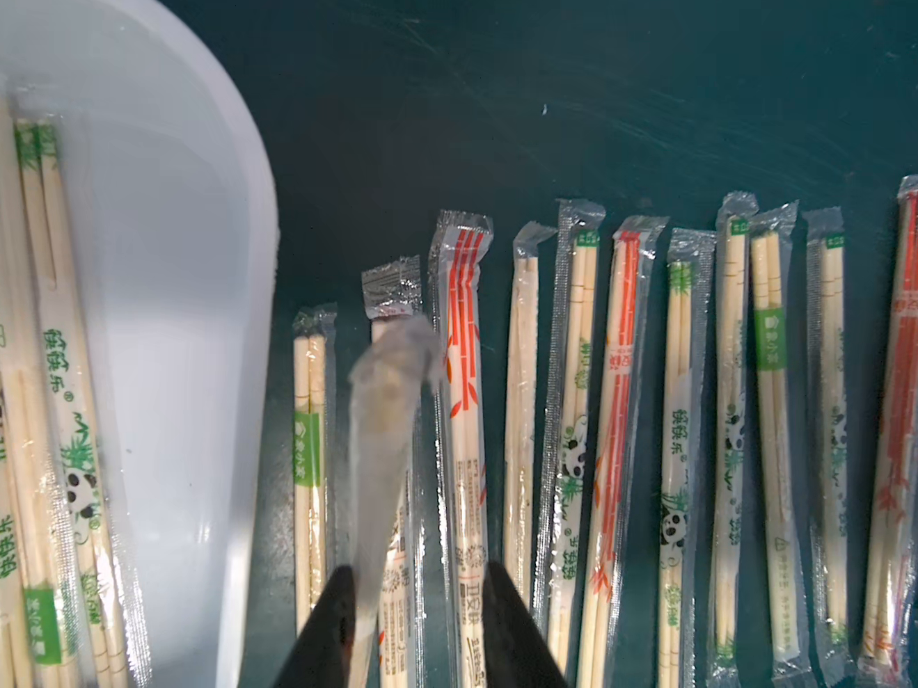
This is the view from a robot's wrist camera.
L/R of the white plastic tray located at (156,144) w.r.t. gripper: left
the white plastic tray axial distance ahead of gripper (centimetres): 9.8
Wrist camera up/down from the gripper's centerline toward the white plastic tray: up
